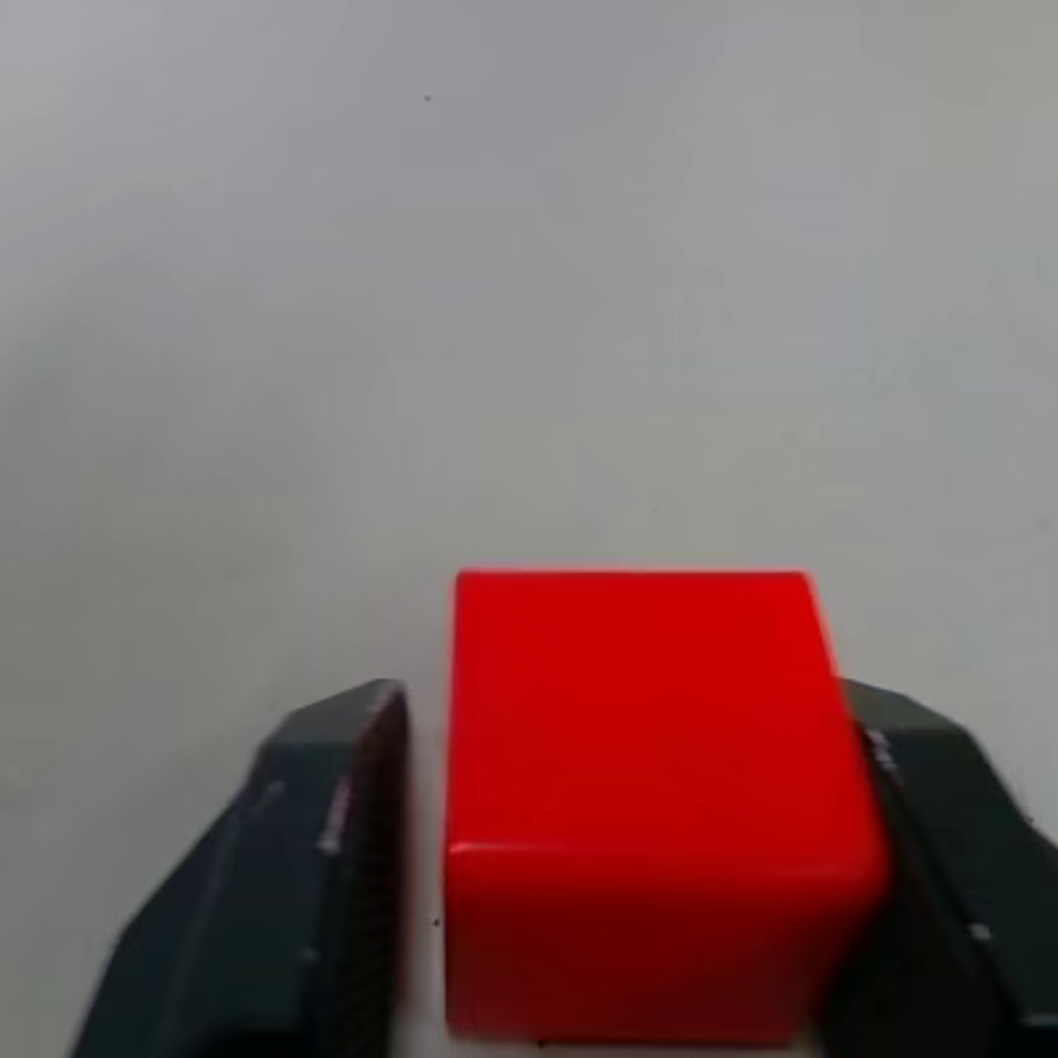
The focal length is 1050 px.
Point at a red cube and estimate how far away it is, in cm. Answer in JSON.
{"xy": [666, 847], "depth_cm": 6.8}
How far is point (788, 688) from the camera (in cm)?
7.6
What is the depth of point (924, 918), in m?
0.066
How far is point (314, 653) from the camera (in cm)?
10.9
